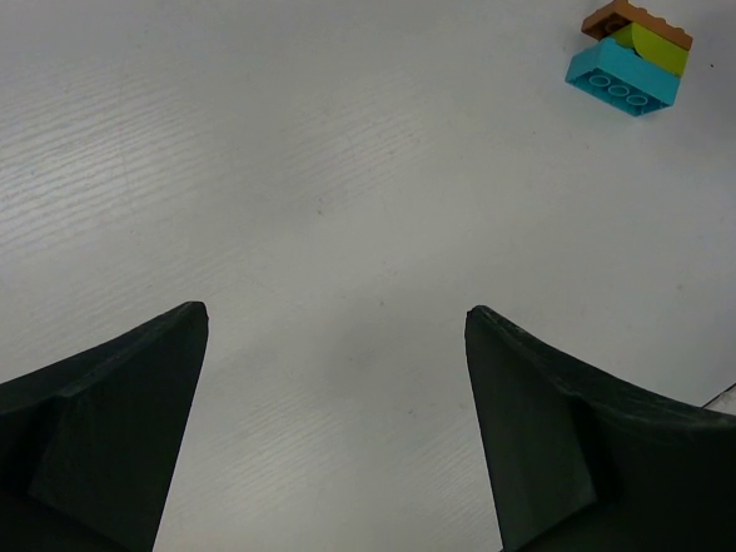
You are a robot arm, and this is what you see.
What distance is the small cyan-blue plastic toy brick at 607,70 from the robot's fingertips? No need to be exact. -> roughly 267 millimetres
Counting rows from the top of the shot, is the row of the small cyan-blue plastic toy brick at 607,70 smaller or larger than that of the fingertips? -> smaller
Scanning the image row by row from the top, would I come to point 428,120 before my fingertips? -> yes
